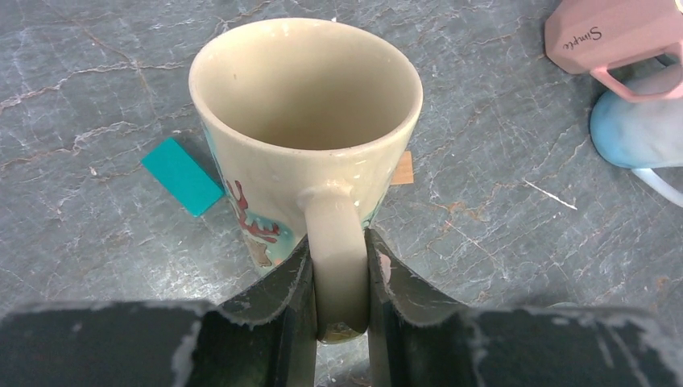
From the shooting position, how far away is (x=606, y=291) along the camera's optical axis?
34.3 cm

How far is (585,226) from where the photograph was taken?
33.8cm

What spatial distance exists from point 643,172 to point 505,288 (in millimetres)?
180

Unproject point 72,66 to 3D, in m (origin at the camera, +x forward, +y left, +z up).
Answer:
(0.231, 0.184, 0.086)

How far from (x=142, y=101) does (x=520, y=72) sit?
319mm

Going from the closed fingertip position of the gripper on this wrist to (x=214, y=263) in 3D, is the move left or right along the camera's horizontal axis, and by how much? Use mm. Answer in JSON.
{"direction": "left", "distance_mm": 94}

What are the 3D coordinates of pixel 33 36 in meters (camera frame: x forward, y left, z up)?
(0.226, 0.205, 0.103)

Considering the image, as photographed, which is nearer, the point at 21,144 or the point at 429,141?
the point at 21,144

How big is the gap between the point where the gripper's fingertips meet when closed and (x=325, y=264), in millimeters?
41

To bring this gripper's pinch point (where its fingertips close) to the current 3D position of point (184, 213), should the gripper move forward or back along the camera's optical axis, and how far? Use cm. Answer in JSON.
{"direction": "forward", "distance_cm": 9.7}

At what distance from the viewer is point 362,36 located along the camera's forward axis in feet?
0.514

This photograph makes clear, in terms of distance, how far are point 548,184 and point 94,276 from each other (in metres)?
0.378

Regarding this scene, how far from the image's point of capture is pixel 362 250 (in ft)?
0.362

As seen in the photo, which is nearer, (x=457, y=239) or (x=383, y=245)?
(x=383, y=245)

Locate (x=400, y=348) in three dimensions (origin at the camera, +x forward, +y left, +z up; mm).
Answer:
(60, -9, -27)

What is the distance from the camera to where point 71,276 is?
0.228 m

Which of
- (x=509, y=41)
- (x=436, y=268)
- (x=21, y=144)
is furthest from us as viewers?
(x=509, y=41)

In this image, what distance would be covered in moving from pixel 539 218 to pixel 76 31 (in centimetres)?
39.7

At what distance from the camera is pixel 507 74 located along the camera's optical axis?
0.319 meters

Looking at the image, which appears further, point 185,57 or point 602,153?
point 602,153

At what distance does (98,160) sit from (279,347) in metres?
0.237

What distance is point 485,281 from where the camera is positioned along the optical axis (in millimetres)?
308

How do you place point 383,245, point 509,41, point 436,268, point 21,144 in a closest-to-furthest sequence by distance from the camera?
point 383,245, point 21,144, point 436,268, point 509,41

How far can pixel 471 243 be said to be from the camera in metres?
0.305

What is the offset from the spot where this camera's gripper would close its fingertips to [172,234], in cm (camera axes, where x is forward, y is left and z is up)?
(9.5, 12.1, -0.9)

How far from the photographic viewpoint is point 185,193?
22.5cm

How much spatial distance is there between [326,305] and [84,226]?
20.7cm
